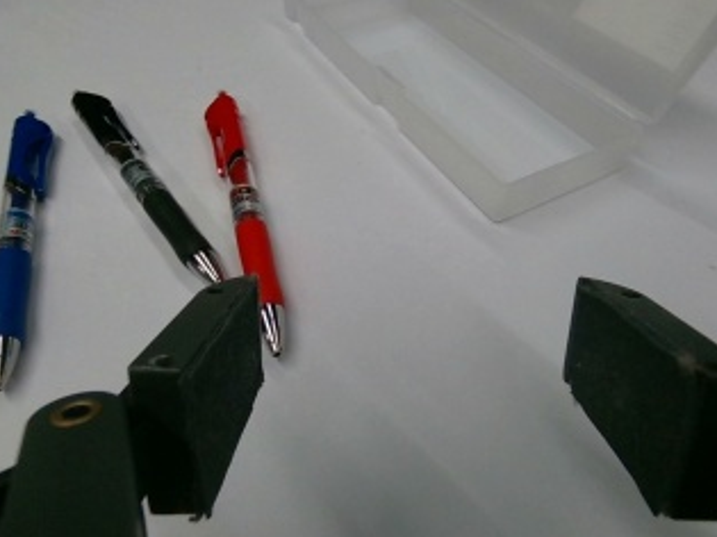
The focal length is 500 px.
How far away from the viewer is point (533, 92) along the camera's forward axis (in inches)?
9.39

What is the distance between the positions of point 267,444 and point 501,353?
0.076 m

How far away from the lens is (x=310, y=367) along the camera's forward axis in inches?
6.01

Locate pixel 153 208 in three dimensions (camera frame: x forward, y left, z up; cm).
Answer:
(18.7, 7.7, 2.3)

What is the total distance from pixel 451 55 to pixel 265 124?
0.369ft

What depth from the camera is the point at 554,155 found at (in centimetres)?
21.4

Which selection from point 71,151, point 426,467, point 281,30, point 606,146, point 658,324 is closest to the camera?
point 658,324

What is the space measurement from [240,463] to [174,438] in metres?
0.074

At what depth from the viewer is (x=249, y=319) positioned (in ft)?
0.295

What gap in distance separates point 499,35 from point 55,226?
22.5cm

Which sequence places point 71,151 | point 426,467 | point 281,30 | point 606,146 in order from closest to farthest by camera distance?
point 426,467 → point 606,146 → point 71,151 → point 281,30

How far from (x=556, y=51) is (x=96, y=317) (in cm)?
22.5

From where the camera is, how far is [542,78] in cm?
23.4

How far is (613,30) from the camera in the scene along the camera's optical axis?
0.204m

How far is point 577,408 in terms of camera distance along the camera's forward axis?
142 mm

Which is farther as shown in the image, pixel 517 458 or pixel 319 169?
pixel 319 169

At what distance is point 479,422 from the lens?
0.462 ft

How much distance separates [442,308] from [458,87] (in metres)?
0.136

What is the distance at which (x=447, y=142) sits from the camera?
0.199m

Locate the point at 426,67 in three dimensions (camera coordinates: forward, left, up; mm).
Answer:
(262, -36, 107)

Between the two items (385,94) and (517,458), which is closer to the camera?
(517,458)

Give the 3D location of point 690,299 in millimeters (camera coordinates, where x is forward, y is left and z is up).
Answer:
(166, -113, -11)

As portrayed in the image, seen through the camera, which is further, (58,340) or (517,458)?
(58,340)
